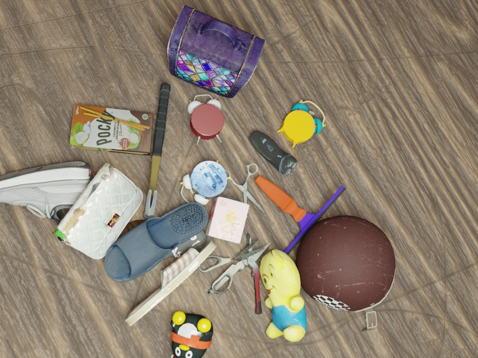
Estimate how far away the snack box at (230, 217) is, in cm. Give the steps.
Edges: (232, 199), (221, 239)
Actual size across the view ≈ 9.9 cm
Size in the image = √((232 - 221)² + (239 - 199)²) = 41 px
Focal length ≈ 460 px
Distance from the camera = focal length · actual size / size in the image = 460 · 9.9 / 41 = 111.1 cm
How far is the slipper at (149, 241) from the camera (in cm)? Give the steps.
Edges: (104, 269), (206, 210)
Actual size across the view ≈ 26.3 cm
Size in the image = √((206 - 104)² + (269 - 210)²) = 118 px
Distance from the camera = focal length · actual size / size in the image = 460 · 26.3 / 118 = 102.5 cm
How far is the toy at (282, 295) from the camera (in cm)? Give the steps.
Edges: (278, 250), (287, 340)
Actual size across the view ≈ 21.0 cm
Size in the image = √((287 - 278)² + (340 - 250)²) = 90 px
Distance from the camera = focal length · actual size / size in the image = 460 · 21.0 / 90 = 107.3 cm
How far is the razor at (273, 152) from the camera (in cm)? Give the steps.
Edges: (250, 134), (293, 169)
Actual size across the view ≈ 14.1 cm
Size in the image = √((293 - 250)² + (169 - 134)²) = 55 px
Distance from the camera = focal length · actual size / size in the image = 460 · 14.1 / 55 = 117.9 cm
